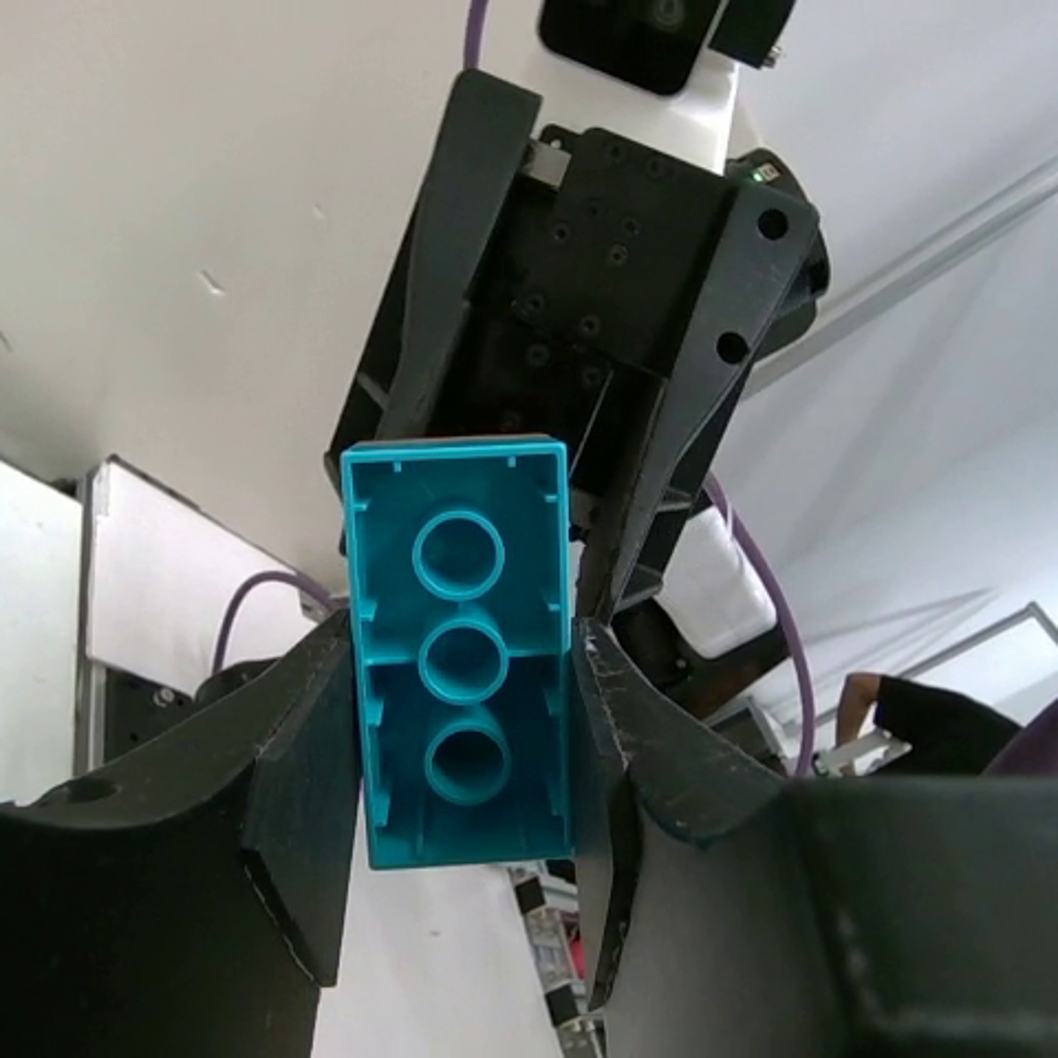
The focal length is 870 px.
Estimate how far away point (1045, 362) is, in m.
1.052
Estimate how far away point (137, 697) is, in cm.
58.7
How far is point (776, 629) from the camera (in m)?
0.532
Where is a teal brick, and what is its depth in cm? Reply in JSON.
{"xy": [461, 664], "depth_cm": 13.2}
